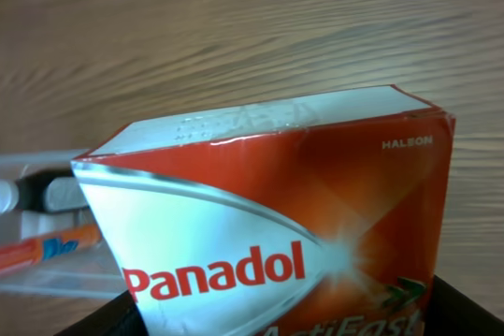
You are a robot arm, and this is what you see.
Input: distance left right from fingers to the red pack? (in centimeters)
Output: left: 0.4
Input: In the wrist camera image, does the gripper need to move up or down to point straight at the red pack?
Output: up
